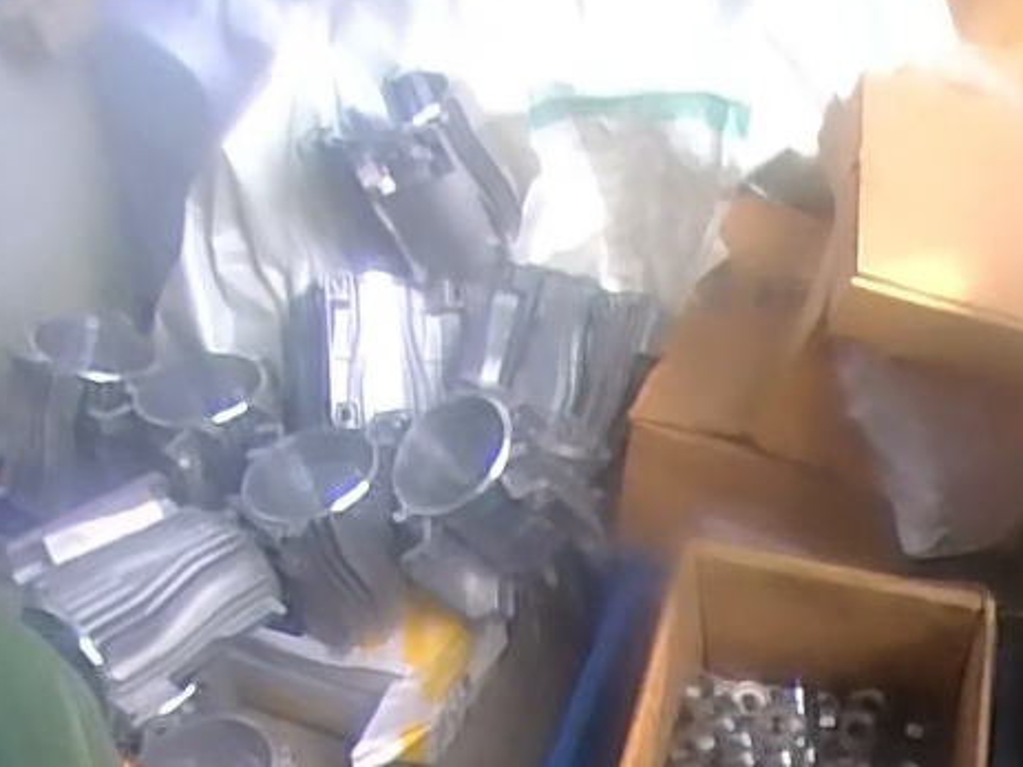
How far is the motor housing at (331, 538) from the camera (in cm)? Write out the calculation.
Opposite edges: (287, 436), (385, 635)
Physical size ≈ 15.4 cm
Apparent size = sqrt((385 - 287)^2 + (635 - 436)^2) = 222 px
Focal length ≈ 1290 px
Distance from the camera = focal length * physical size / apparent size = 1290 * 15.4 / 222 = 89.5 cm
